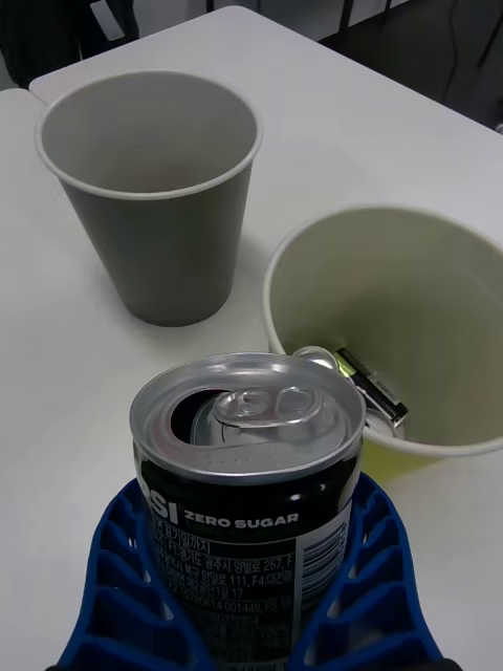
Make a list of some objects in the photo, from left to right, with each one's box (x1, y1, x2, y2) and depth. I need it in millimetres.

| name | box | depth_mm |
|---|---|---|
| gray bucket | [36, 71, 262, 326] | 506 |
| yellow-green bucket | [263, 205, 503, 483] | 395 |

